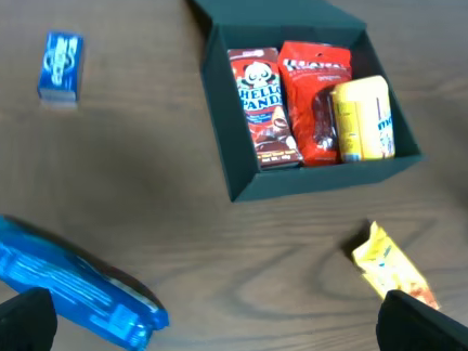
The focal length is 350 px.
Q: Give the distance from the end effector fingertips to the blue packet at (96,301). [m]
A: 0.215 m
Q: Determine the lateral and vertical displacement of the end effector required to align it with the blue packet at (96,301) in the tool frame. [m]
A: 0.093 m left, then 0.135 m down
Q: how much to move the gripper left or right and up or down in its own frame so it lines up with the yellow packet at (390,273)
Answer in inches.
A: 7.4 in right, then 6.9 in down
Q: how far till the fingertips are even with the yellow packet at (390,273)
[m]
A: 0.221 m
